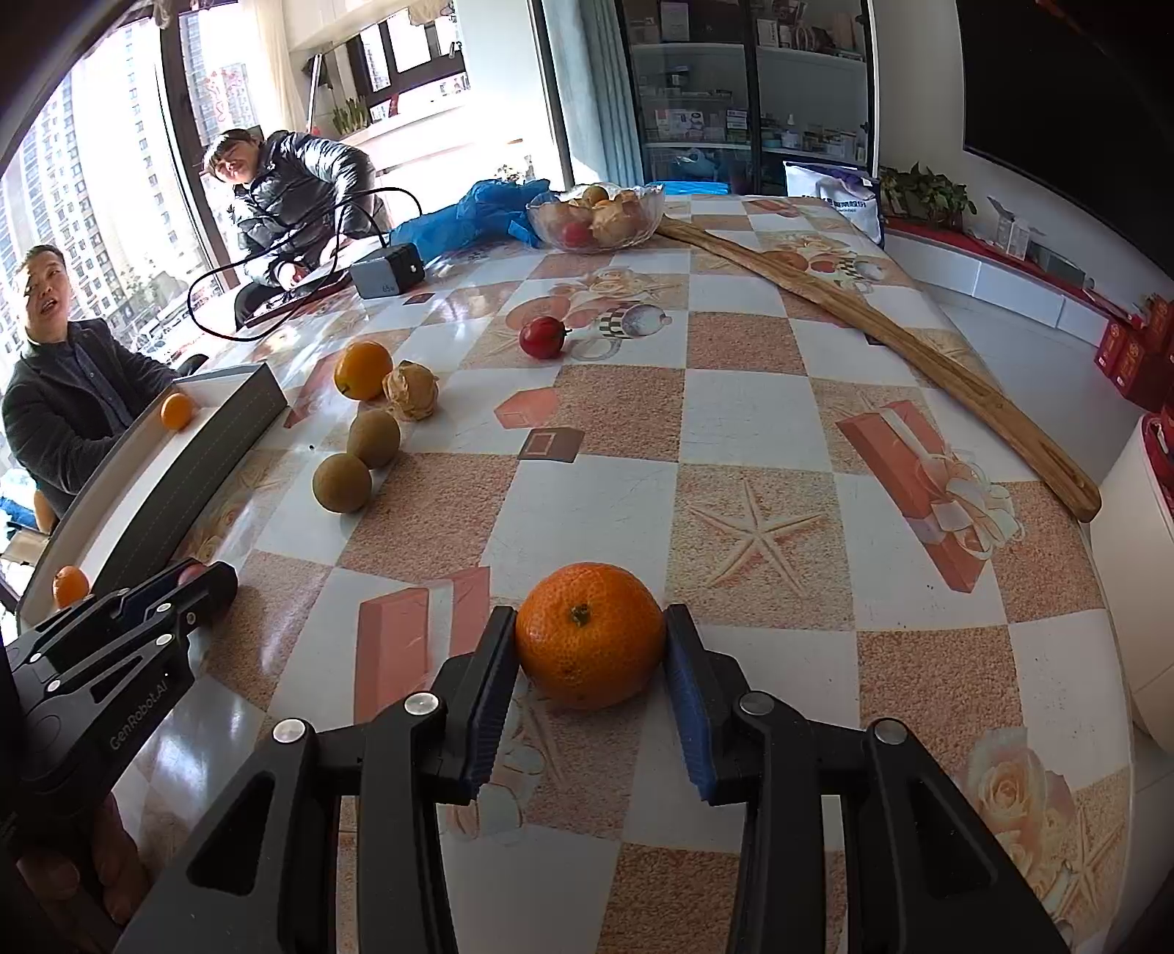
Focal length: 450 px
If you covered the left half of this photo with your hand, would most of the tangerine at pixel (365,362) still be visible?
no
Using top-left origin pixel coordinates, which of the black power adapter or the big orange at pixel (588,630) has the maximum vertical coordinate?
the big orange
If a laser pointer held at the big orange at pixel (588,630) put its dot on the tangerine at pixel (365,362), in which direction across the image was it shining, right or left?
left
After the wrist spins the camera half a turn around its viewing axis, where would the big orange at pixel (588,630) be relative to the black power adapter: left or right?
left
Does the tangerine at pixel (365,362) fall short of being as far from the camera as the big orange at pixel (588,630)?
no
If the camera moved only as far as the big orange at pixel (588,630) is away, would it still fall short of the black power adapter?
yes
